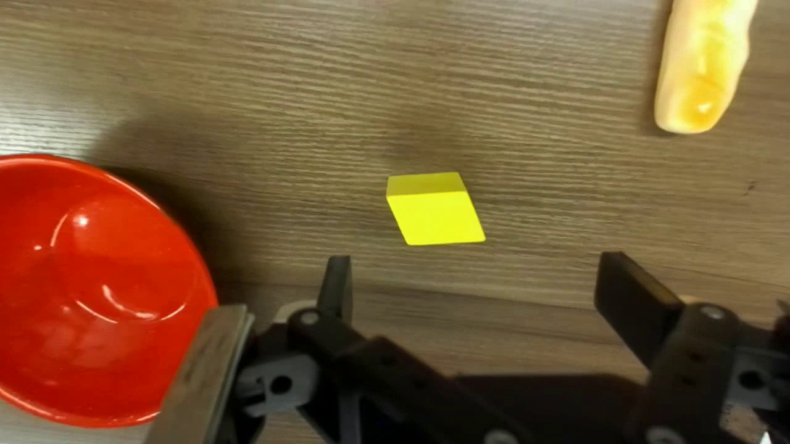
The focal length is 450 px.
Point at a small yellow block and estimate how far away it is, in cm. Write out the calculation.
Pixel: (429, 199)
Endpoints: (392, 211), (473, 206)
Apparent span = sqrt((473 - 392)^2 + (211 - 206)^2) = 81 px
True span ≈ 4.1 cm
Depth = focal length * true span / apparent span = 450 * 4.1 / 81 = 22.8 cm
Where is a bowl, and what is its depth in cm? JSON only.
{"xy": [108, 296], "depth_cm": 29.5}
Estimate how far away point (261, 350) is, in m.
0.112
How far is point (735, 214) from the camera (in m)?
0.266
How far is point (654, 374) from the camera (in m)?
0.088
